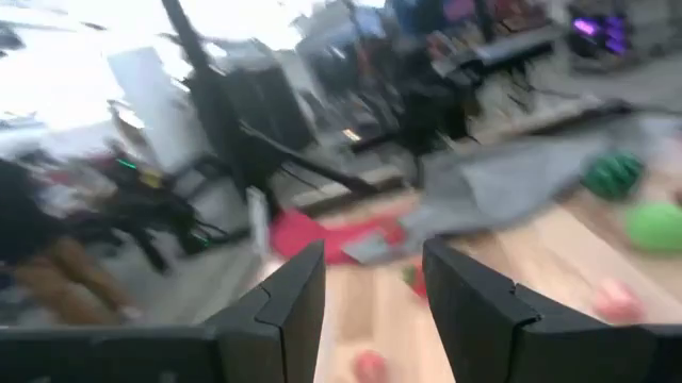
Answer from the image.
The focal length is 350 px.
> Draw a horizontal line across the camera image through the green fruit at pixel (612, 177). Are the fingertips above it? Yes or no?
No.
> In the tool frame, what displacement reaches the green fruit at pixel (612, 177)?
Right 30.6 cm, down 6.7 cm and forward 28.9 cm.
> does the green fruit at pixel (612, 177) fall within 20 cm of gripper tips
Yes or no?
No.
